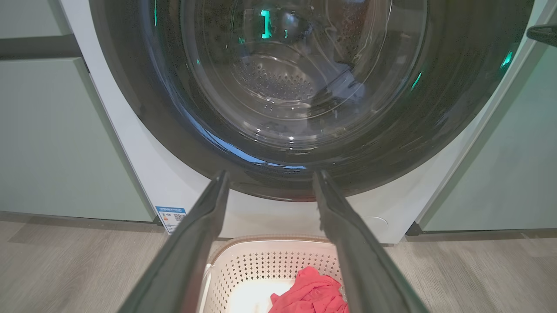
Need depth of the point at (328, 45) from the camera. -> approx. 11.4 inches
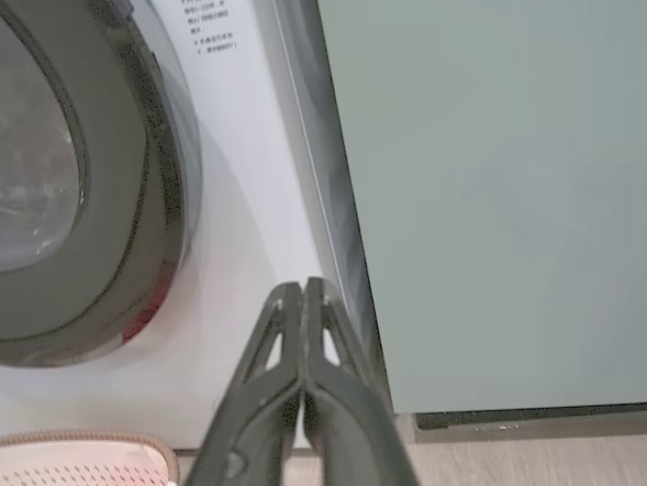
Need depth of the point at (532, 91) from the camera. -> approx. 14.4 inches
